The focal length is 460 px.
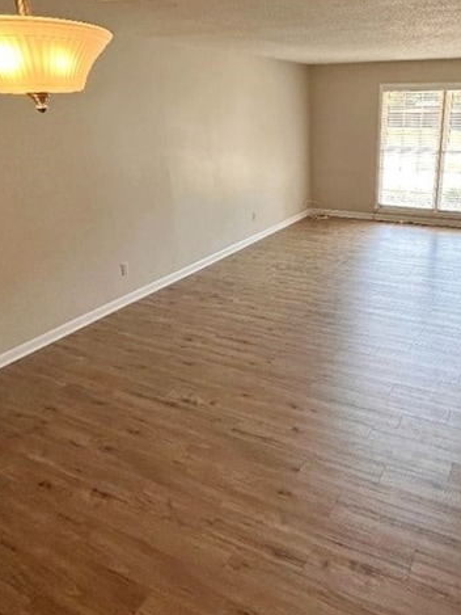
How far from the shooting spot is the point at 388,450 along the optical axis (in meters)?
2.43

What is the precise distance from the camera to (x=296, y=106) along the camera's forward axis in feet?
21.8

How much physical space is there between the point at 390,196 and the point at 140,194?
163 inches

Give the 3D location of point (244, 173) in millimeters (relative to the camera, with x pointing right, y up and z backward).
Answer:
(214, 1722, -5815)

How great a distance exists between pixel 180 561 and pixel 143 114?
3.65 metres

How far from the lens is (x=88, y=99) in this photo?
382 centimetres

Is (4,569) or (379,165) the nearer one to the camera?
(4,569)

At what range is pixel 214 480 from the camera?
2.40 m

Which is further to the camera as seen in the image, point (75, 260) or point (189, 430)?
point (75, 260)

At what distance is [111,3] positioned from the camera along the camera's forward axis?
297 centimetres

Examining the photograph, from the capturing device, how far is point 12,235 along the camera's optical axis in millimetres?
3555

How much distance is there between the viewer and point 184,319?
164 inches

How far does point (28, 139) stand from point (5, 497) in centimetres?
235

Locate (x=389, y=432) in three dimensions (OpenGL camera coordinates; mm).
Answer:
(902, -681, -2548)

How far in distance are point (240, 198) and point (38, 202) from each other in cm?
273

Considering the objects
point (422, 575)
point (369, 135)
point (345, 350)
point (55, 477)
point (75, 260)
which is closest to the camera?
point (422, 575)

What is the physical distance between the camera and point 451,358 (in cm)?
316

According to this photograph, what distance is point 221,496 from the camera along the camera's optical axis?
230 centimetres

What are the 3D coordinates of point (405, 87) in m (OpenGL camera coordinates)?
(2.52, 3.18, -6.08)

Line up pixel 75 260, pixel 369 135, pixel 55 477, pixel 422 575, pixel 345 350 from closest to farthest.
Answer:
pixel 422 575
pixel 55 477
pixel 345 350
pixel 75 260
pixel 369 135

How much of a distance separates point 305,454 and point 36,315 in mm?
2404

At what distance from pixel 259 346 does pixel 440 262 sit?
8.91ft

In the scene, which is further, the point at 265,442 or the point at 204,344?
the point at 204,344
